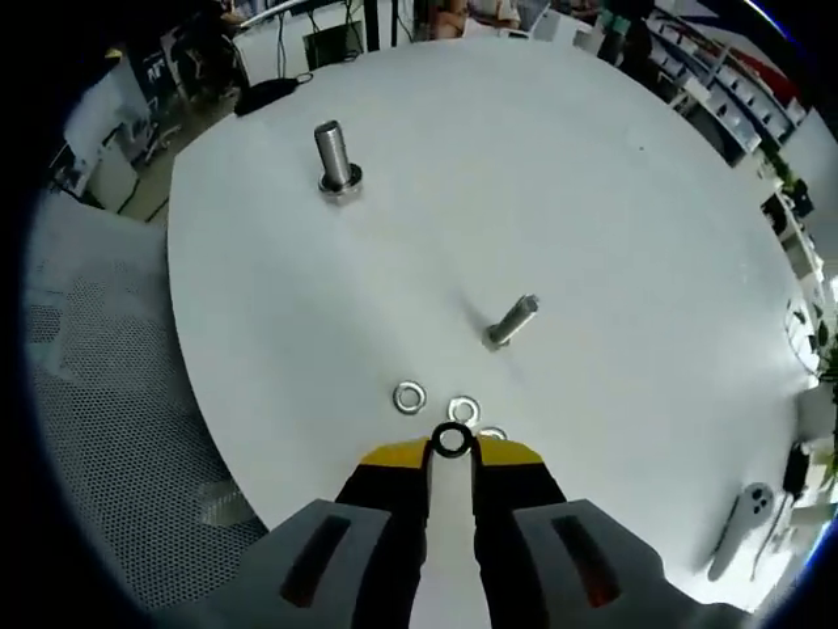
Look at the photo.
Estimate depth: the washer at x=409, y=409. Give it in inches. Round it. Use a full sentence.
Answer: From the lens, the washer at x=409, y=409 is about 6in away.
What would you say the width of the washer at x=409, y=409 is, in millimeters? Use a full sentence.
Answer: Side to side, the width of the washer at x=409, y=409 is about 19mm.
